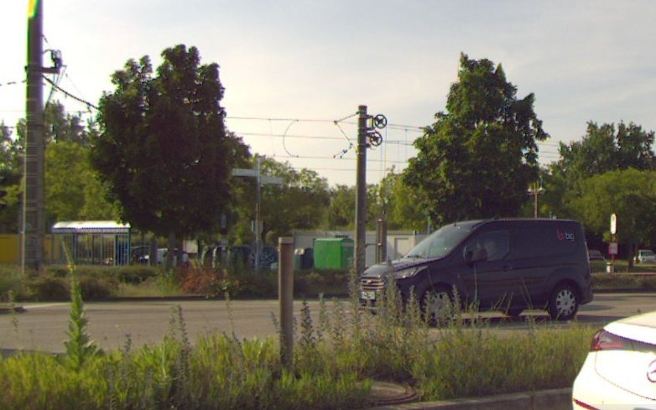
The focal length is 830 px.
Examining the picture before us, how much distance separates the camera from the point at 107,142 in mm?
28375

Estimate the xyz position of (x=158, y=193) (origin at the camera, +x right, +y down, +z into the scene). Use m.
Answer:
(-5.54, -0.36, 28.54)

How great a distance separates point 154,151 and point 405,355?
22.3 metres

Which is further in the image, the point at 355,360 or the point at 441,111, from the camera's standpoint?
the point at 441,111

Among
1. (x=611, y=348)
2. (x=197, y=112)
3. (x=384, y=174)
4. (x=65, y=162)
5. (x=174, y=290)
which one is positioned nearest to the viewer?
(x=611, y=348)

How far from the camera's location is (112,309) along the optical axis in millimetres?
17149

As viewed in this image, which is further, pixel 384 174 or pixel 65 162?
pixel 384 174

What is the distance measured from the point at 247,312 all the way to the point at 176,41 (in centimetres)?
1635

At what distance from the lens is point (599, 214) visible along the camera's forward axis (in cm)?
5816

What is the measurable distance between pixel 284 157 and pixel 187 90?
118 feet

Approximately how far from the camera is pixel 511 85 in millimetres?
32834

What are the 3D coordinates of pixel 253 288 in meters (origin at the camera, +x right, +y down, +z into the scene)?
(-2.09, 2.34, 24.43)

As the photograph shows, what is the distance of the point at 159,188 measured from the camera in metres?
28.4

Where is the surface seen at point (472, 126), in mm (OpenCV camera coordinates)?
(5544, -2889, 31094)

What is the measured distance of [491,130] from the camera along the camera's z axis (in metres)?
26.0

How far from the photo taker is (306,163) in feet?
224

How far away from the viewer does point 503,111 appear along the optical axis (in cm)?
3076

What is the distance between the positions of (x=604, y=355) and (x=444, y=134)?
22.7 m

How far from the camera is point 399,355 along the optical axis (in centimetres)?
688

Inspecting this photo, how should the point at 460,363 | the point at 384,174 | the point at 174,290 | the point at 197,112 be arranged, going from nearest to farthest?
the point at 460,363
the point at 174,290
the point at 197,112
the point at 384,174

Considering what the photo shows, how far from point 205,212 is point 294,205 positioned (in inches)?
1519

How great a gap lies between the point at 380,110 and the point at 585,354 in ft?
100

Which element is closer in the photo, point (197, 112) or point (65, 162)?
point (197, 112)
